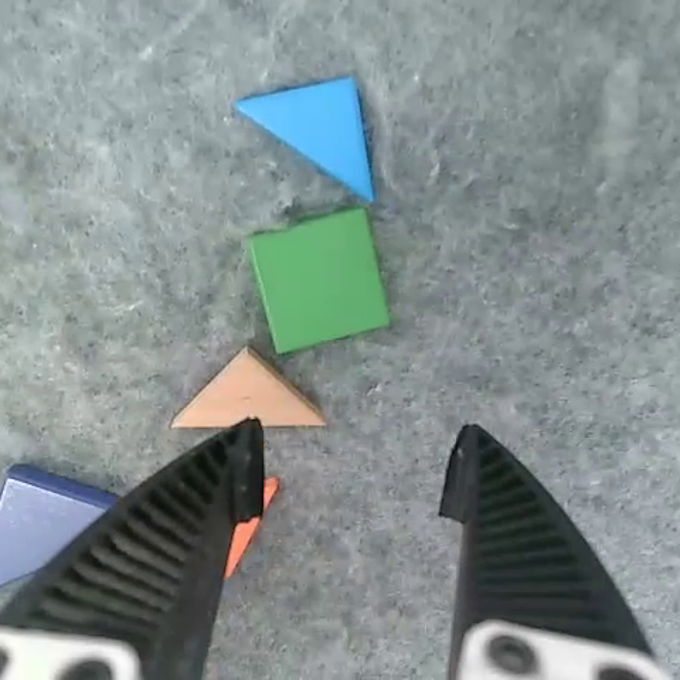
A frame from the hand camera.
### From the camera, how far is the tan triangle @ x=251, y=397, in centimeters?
20.3 cm

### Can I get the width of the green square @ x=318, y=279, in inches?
1.4 in

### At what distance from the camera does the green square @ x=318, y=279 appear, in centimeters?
19.2 cm

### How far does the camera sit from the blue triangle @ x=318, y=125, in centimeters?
18.2 cm

